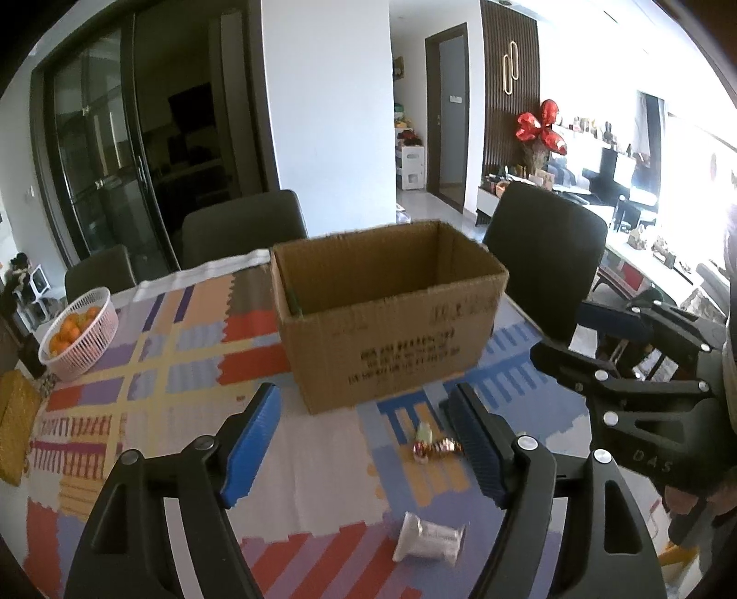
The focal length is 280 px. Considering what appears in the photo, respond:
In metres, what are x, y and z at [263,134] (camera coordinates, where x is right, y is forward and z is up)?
(-0.465, 1.051, 0.819)

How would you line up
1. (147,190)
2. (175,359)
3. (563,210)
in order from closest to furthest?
(175,359) < (563,210) < (147,190)

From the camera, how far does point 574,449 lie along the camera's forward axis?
0.793 feet

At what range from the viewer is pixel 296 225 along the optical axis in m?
0.754

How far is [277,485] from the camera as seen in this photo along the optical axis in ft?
0.814

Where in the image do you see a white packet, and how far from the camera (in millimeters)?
[431, 544], 178 millimeters

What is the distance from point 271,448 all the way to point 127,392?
0.291m

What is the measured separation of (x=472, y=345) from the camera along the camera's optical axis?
31.7 centimetres

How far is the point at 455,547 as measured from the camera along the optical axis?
0.171m

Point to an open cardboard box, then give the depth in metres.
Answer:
[387,318], 0.246 metres

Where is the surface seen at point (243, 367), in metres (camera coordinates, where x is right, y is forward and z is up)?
(-0.175, 0.378, -0.077)

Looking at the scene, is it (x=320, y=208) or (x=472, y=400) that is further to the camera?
(x=320, y=208)

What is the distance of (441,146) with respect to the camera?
3033 millimetres

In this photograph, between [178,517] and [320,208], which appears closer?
[178,517]

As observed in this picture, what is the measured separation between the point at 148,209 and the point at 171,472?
170.3 centimetres

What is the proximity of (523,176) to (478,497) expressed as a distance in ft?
8.964

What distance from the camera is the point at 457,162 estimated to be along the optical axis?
2937mm

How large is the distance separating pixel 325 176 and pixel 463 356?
1234 mm

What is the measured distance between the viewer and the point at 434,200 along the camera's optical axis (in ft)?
10.162

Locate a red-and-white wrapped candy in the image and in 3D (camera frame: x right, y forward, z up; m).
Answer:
(433, 448), at (0.070, 0.261, -0.138)
